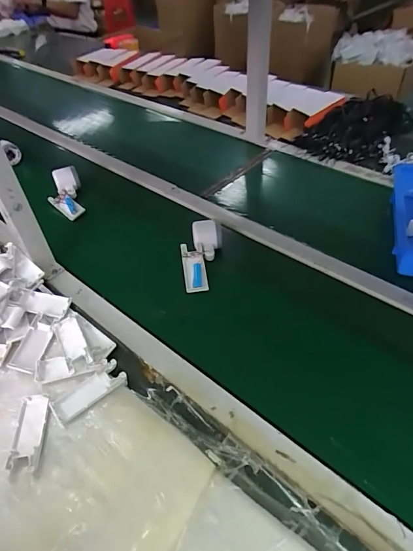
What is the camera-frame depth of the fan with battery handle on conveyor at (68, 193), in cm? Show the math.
Opposite edges: (62, 167), (72, 221)
Real size across the view ≈ 13.0 cm
Size in pixels = √((72 - 62)² + (221 - 167)²) = 55 px
Focal length ≈ 380 px
Distance from the camera = focal length · real size / size in pixels = 380 · 13.0 / 55 = 89.8 cm
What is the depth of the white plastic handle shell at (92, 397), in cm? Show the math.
Opposite edges: (55, 416), (124, 372)
Real size across the view ≈ 11.5 cm
Size in pixels = √((124 - 55)² + (416 - 372)²) = 82 px
Distance from the camera = focal length · real size / size in pixels = 380 · 11.5 / 82 = 53.3 cm
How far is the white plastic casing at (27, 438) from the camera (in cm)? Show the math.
Opposite edges: (32, 395), (11, 469)
Real size across the view ≈ 10.3 cm
Size in pixels = √((32 - 11)² + (469 - 395)²) = 77 px
Distance from the camera = focal length · real size / size in pixels = 380 · 10.3 / 77 = 50.8 cm
